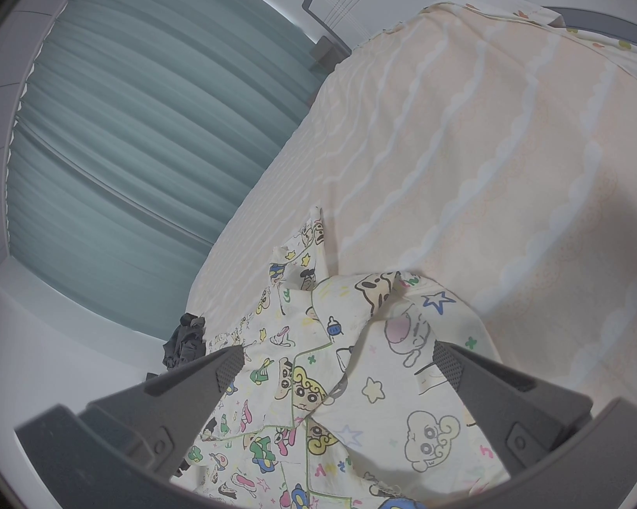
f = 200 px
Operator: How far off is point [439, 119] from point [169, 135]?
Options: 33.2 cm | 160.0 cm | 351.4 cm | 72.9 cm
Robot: 160.0 cm
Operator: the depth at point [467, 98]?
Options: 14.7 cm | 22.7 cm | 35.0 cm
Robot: 14.7 cm
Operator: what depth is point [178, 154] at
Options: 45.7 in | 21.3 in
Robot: 45.7 in
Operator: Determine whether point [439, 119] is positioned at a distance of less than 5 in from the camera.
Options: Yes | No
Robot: No
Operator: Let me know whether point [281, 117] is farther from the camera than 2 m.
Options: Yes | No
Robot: No
